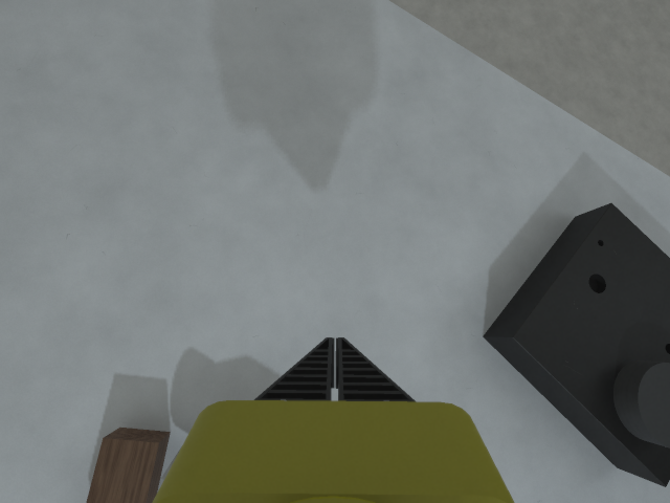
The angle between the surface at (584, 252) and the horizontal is 1 degree.
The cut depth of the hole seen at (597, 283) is 7 millimetres.
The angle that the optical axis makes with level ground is 74 degrees.
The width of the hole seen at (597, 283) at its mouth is 14 millimetres.
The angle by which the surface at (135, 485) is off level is 0 degrees.
